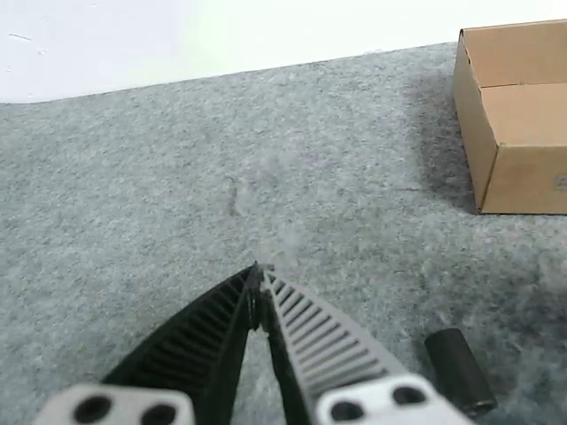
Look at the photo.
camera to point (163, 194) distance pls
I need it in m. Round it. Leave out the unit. 0.31
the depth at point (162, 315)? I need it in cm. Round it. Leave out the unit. 24
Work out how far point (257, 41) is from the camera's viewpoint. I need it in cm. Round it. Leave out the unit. 42
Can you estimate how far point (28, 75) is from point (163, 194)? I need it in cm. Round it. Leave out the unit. 28
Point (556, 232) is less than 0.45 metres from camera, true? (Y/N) Y
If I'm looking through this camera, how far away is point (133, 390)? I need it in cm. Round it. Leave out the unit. 8
